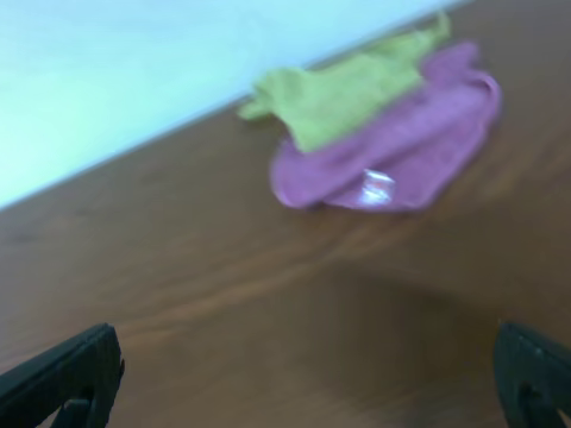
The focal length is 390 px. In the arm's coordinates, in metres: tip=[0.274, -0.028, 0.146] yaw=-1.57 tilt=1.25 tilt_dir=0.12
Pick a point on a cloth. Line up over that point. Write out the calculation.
Cloth: at (419, 142)
Going straight down, the gripper lands: below the image
Error right in the image ≈ 0.061 m
Error up in the image ≈ 0.250 m
Image right, in the arm's axes = (cos(yaw), sin(yaw)) = (cos(-1.57), sin(-1.57)) = (0.001, -1.000)
Image up, in the arm's axes = (-sin(yaw), cos(yaw)) = (1.000, 0.001)
Move = error right × image right + error up × image up = 0.061 × (0.001, -1.000) + 0.250 × (1.000, 0.001) = (0.250, -0.061) m
Goal = tip + move = (0.274, -0.028) + (0.250, -0.061) = (0.524, -0.089) m
Distance to move = √(0.250² + (-0.061)²) = 0.257 m
Lined up before moving (within 0.02 m)? 0.257 ≥ 0.02, so no
